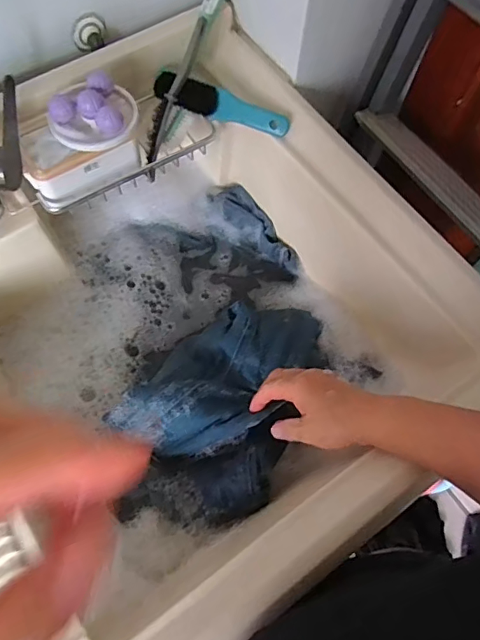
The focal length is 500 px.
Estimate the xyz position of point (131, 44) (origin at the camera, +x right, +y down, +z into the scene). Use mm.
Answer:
(-128, -325, 591)

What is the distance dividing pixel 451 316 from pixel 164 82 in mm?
436

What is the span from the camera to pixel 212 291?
0.68 m

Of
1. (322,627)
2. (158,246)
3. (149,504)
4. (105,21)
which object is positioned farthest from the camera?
(158,246)

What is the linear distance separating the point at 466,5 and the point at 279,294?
368mm

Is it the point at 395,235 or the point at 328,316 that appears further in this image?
the point at 328,316

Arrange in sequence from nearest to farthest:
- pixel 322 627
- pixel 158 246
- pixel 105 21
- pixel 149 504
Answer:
pixel 322 627 → pixel 149 504 → pixel 105 21 → pixel 158 246

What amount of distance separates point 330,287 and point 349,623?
38.4 centimetres

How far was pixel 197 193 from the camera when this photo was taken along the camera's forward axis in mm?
728

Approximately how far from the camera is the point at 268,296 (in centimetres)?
67.6

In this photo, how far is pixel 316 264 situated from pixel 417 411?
0.916ft

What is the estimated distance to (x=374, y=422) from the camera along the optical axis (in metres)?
0.44

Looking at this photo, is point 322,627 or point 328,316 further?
point 328,316

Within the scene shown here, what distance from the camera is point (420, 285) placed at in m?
0.53

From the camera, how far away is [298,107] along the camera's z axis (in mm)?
600

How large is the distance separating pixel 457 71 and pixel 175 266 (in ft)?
1.44

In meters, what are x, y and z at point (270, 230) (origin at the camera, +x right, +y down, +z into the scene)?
(0.042, -0.122, 0.687)

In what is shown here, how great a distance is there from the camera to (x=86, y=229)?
27.19 inches

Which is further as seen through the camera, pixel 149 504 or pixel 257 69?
pixel 257 69

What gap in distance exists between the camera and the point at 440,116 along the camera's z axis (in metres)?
0.70

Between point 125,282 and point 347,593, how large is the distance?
454mm

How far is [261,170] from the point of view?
2.136ft

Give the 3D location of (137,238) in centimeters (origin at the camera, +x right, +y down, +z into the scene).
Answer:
(-14.2, -11.4, 70.0)
